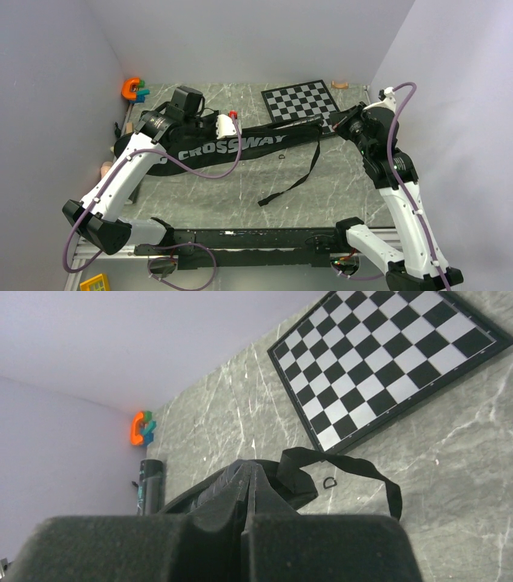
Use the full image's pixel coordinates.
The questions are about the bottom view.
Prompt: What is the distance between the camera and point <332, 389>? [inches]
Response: 19.6

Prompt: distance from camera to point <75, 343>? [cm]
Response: 65.8

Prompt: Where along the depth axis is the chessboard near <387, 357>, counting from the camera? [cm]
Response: 44.5

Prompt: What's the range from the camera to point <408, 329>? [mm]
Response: 434

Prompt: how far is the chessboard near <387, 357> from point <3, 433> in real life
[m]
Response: 0.952

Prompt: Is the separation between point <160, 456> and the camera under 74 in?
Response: yes

